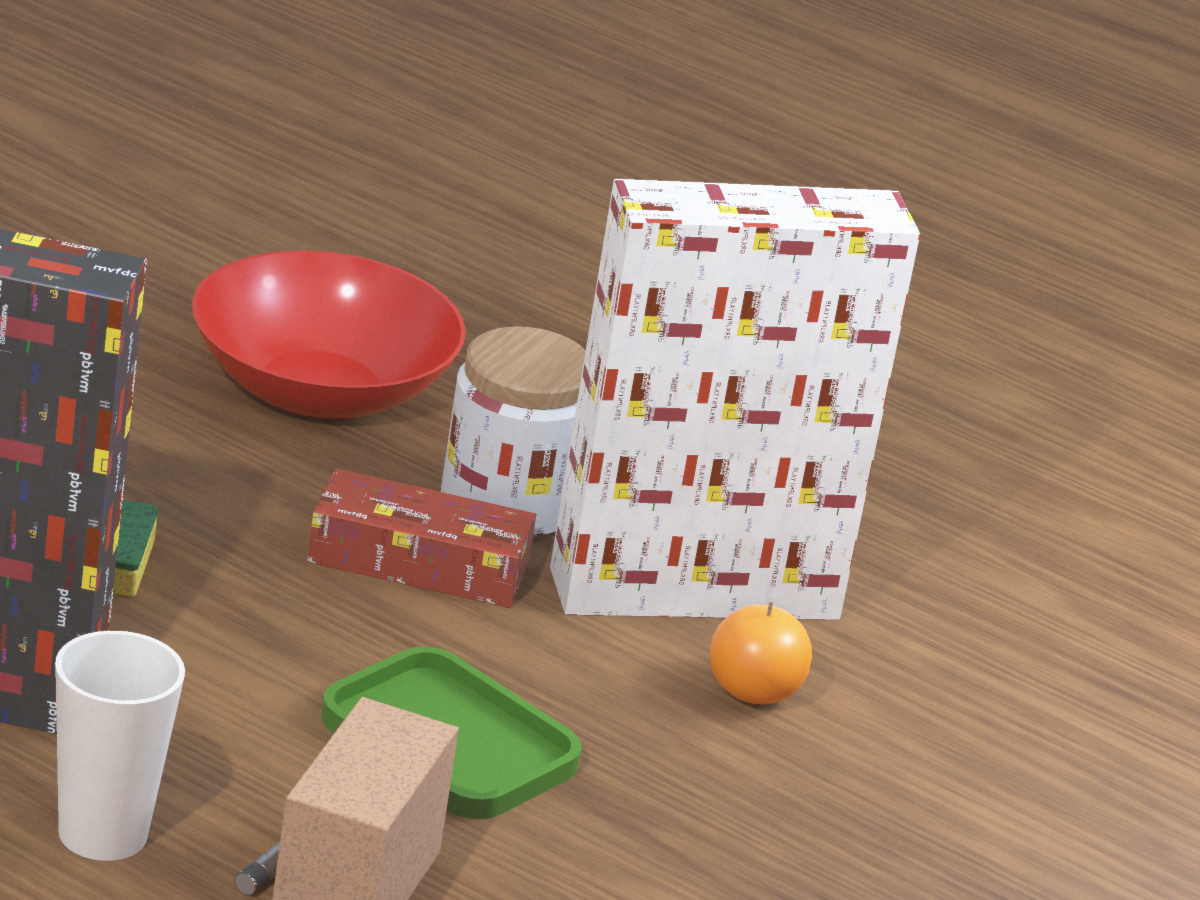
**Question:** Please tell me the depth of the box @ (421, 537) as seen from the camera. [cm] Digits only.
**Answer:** 259

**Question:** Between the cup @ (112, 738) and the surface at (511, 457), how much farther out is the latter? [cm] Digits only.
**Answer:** 36

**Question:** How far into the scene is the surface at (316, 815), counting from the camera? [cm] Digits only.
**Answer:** 225

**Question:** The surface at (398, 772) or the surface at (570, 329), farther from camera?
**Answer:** surface at (570, 329)

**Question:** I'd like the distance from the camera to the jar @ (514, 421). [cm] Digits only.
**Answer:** 262

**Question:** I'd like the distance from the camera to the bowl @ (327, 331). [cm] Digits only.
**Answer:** 284

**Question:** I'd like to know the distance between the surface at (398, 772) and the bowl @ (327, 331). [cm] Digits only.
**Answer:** 62

